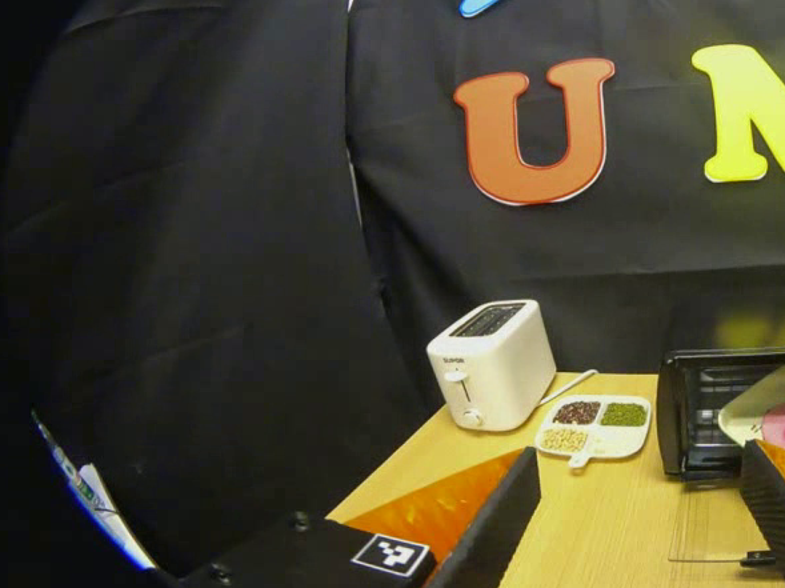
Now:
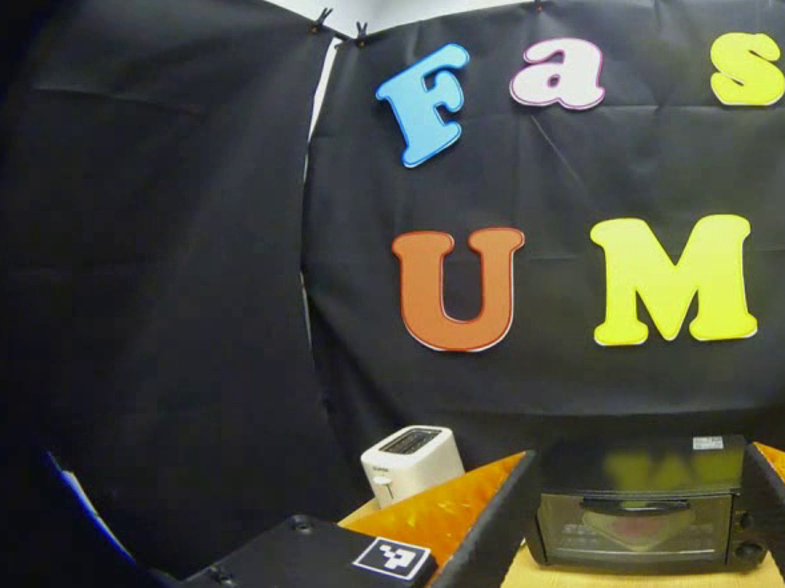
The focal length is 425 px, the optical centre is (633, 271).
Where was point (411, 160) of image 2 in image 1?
[470, 10]
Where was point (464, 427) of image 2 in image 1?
[551, 297]
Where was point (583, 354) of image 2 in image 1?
[690, 195]
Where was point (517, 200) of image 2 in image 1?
[602, 32]
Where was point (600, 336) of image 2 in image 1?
[712, 171]
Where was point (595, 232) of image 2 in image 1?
[697, 58]
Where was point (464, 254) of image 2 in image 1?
[542, 91]
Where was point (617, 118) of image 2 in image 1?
out of view
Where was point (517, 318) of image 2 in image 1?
[611, 155]
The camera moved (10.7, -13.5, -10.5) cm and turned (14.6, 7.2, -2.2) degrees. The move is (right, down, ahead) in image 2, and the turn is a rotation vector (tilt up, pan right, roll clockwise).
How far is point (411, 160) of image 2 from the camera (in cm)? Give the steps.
Match in image 1: (470, 10)
Lens distortion: too large to triangulate
Depth by eye ~ 80.2 cm
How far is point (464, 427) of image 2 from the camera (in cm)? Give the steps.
Match in image 1: (551, 297)
Lens distortion: too large to triangulate
Depth by eye ~ 75.1 cm
